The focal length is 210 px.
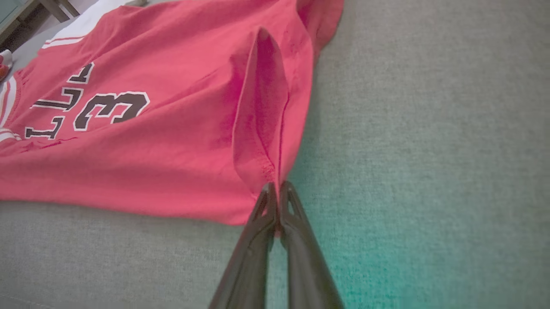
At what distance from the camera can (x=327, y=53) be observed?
0.491ft

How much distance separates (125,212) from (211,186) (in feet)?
0.238

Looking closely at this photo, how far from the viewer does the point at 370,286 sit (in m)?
0.104

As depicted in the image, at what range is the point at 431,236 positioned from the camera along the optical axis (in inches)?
4.06

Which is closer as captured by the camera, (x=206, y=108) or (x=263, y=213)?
(x=263, y=213)

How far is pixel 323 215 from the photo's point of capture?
4.61 inches

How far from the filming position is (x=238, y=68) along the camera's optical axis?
0.124m

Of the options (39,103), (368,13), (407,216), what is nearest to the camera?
(407,216)

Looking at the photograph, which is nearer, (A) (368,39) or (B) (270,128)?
(B) (270,128)

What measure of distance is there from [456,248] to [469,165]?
0.142 feet

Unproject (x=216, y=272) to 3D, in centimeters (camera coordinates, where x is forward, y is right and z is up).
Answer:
(12.4, -3.5, -6.0)

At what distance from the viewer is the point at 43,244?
0.164 m

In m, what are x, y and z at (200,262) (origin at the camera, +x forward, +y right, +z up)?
(0.128, -0.046, -0.055)

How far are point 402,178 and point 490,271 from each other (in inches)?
2.25

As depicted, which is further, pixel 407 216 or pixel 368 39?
pixel 368 39

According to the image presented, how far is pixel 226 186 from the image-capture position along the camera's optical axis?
12.8 cm

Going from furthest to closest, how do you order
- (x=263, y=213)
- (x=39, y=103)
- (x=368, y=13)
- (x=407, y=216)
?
(x=39, y=103)
(x=368, y=13)
(x=407, y=216)
(x=263, y=213)

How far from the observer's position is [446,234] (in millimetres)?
102

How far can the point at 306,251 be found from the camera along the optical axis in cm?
6.6

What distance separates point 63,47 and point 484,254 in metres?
0.435

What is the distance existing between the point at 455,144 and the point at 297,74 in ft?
0.319

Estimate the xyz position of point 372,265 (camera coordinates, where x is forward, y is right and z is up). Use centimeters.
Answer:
(10.6, 4.9, -4.7)

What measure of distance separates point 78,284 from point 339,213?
19.3cm
